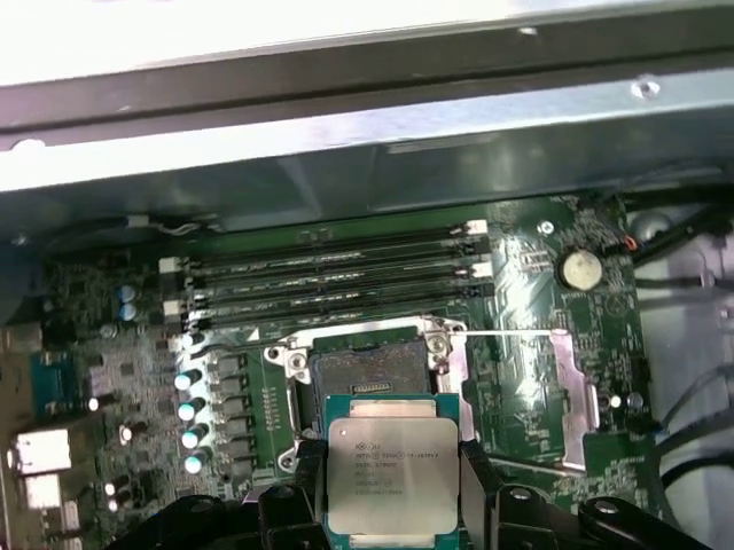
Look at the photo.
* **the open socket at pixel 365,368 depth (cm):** 22.9
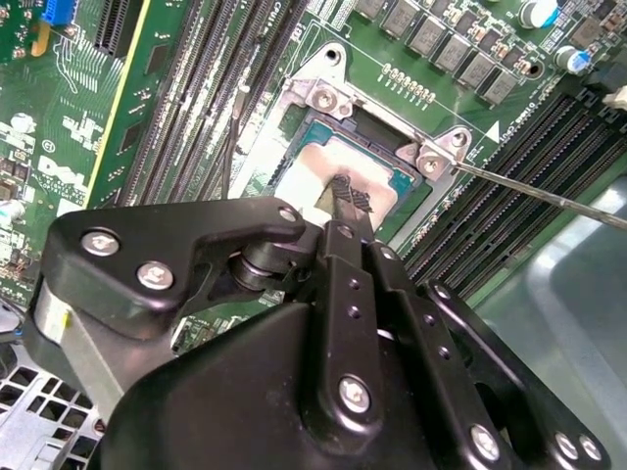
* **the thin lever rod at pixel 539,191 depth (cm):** 10.8
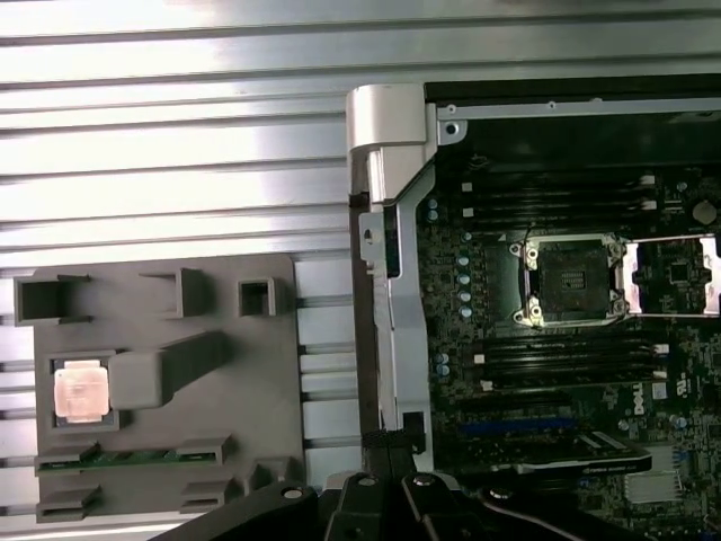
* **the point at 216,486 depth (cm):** 35.6
